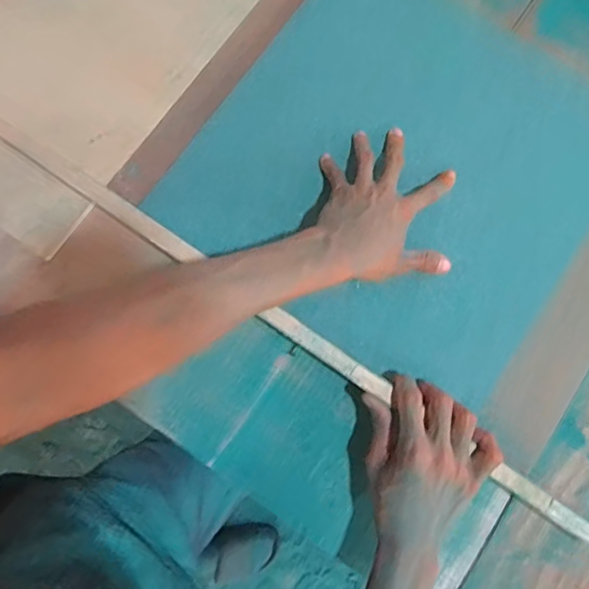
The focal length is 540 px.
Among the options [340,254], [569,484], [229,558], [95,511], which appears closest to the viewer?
[340,254]

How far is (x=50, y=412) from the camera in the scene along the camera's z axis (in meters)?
0.350

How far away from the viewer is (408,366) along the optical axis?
21.30 inches

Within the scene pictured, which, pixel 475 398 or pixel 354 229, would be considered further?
pixel 475 398

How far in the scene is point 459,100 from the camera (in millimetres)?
561

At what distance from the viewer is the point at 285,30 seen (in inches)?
22.97

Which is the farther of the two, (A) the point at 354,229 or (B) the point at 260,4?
(B) the point at 260,4

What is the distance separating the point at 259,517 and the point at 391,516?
0.916 metres

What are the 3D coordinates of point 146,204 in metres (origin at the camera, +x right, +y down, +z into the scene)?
(-0.152, -0.098, 0.594)

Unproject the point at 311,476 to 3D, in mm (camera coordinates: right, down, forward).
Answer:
(21, 180, 568)

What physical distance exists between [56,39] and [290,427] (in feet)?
1.639

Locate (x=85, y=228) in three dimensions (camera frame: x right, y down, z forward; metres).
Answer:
(-0.217, -0.073, 0.614)

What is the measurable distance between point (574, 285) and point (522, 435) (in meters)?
0.161

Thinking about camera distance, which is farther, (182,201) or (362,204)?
(182,201)

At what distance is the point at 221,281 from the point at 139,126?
29.9 cm

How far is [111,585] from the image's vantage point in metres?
0.528

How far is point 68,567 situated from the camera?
1.691 feet

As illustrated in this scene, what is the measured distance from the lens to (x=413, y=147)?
0.562 metres

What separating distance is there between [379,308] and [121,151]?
329 millimetres

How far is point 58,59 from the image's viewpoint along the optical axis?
62.9cm

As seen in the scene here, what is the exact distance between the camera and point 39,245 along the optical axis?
618 millimetres

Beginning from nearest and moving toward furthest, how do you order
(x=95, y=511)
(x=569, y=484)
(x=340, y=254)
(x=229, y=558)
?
(x=340, y=254) → (x=569, y=484) → (x=95, y=511) → (x=229, y=558)

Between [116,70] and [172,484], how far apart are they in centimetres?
47.2
